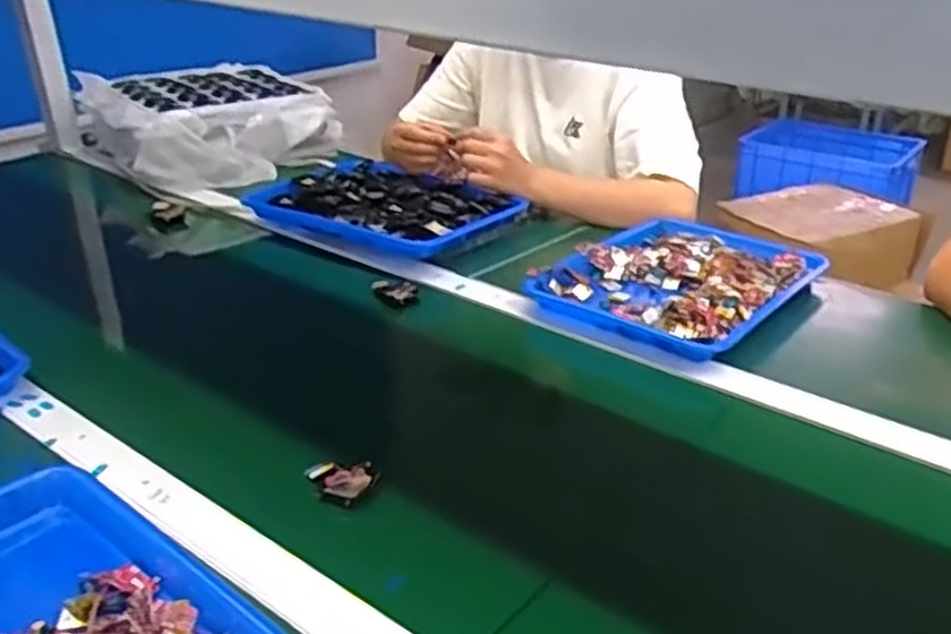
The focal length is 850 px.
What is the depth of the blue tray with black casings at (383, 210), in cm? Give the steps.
Edge pixels: (243, 197), (526, 214)
Actual span ≈ 39.1 cm
Span in pixels = √((526 - 243)² + (214 - 197)²) = 284 px
Distance from the camera = focal length × actual span / span in pixels = 850 × 39.1 / 284 = 117.0 cm
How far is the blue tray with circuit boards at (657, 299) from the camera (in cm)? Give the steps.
Edge pixels: (523, 289), (828, 263)
Actual span ≈ 36.2 cm
Span in pixels = √((828 - 523)² + (289 - 263)²) = 306 px
Distance from the camera = focal length × actual span / span in pixels = 850 × 36.2 / 306 = 100.6 cm
